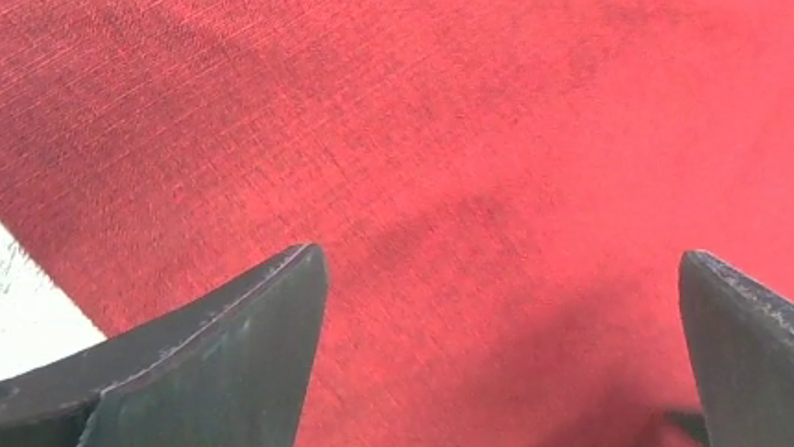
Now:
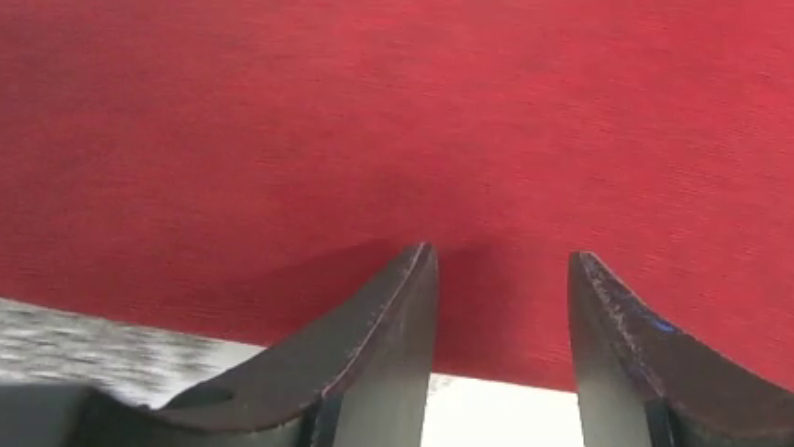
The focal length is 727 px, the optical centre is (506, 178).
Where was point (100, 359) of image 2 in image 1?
out of view
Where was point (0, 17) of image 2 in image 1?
out of view
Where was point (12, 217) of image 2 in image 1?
out of view
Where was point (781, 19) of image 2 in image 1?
out of view
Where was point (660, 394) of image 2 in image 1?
on the gripper
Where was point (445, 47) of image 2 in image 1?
out of view
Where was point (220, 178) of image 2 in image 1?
out of view
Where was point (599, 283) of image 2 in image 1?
on the gripper
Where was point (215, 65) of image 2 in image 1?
out of view
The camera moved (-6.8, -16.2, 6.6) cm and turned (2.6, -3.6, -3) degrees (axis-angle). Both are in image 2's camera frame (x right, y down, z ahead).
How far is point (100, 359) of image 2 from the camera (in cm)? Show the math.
Same point in image 1: out of view, so can't triangulate
Estimated depth ~ 14.1 cm
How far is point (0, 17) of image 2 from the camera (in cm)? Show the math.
Same point in image 1: out of view, so can't triangulate
Estimated depth ~ 12.8 cm
